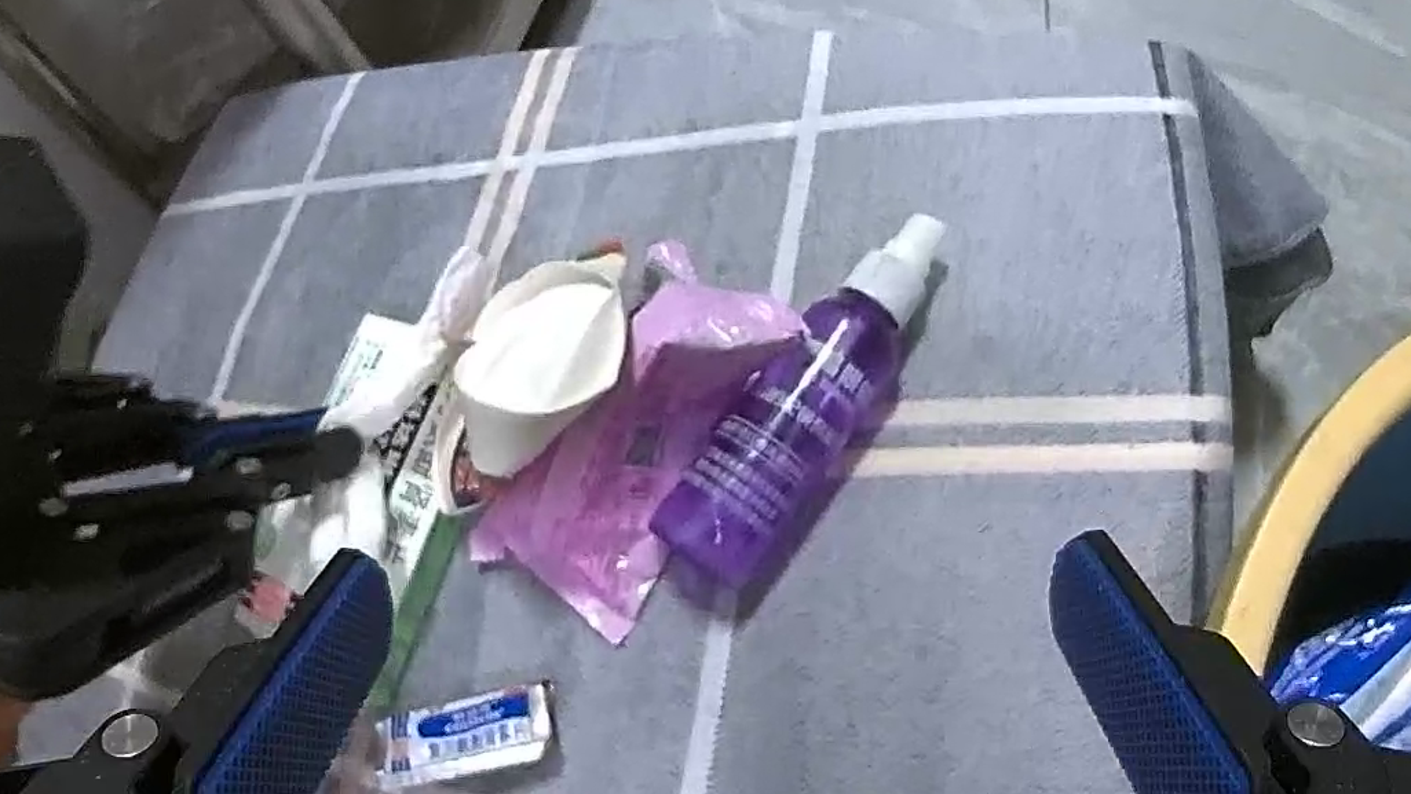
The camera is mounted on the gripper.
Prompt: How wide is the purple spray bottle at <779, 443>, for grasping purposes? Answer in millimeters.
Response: 33 mm

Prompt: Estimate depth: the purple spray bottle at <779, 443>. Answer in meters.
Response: 0.226 m

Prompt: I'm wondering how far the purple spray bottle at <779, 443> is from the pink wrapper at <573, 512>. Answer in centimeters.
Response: 6.0 cm

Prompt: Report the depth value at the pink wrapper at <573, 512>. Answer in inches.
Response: 9.0 in

